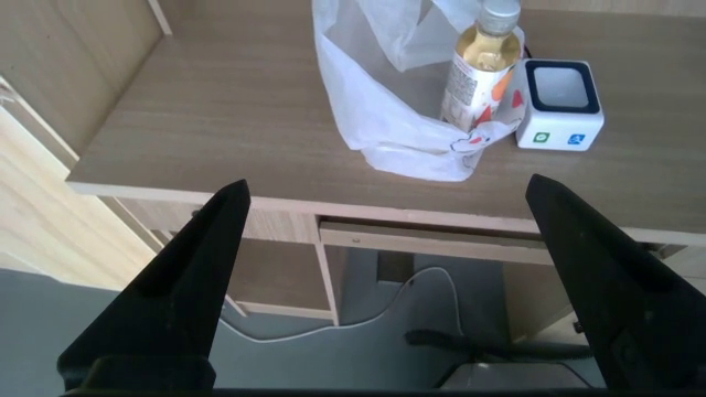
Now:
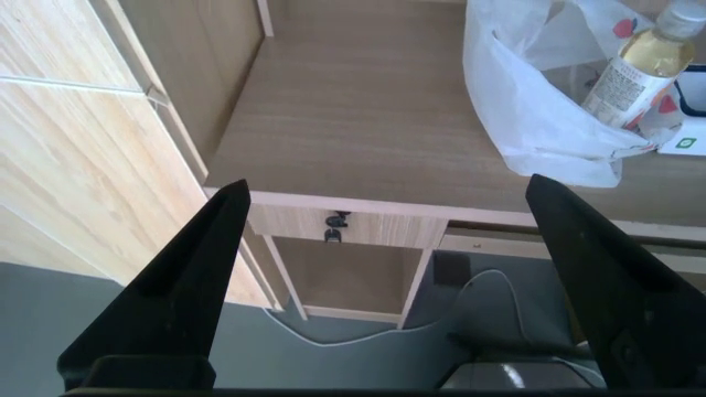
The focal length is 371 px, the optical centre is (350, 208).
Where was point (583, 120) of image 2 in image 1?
[404, 114]
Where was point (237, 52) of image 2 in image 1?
[124, 50]
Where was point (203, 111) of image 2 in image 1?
[75, 108]
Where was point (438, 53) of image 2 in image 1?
hidden
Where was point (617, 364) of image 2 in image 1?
on the gripper
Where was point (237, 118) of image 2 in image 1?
[116, 115]
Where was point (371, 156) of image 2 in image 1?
[235, 151]
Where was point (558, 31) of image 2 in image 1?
[432, 28]
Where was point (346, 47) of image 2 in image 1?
[242, 46]
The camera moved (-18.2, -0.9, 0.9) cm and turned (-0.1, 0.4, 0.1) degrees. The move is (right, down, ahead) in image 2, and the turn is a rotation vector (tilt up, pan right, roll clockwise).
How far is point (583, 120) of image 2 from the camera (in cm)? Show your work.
In image 1: (404, 114)
Lens distortion: small
With the camera's turn undone = (404, 114) rotated by (0.1, -0.4, -0.1) degrees = (401, 113)
Disparity in x = 401 - 583 = -182 px
Pixels from centre = 401 - 350 = 51 px
Depth = (focal length × move right - pixels from centre × move ahead) / disparity = (371 × (-18.2) - 51 × 0.9) / (-182) = (-6752.2 - 45.9) / (-182) = -6798.1 / (-182) = 37.4 cm
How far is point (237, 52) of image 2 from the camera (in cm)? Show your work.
In image 1: (124, 50)
Lens distortion: small
With the camera's turn undone = (124, 50) rotated by (0.1, -0.4, -0.1) degrees = (120, 49)
Disparity in x = 120 - 237 = -117 px
Pixels from centre = 120 - 350 = -230 px
Depth = (focal length × move right - pixels from centre × move ahead) / disparity = (371 × (-18.2) - (-230) × 0.9) / (-117) = (-6752.2 - (-207)) / (-117) = -6545.2 / (-117) = 55.9 cm
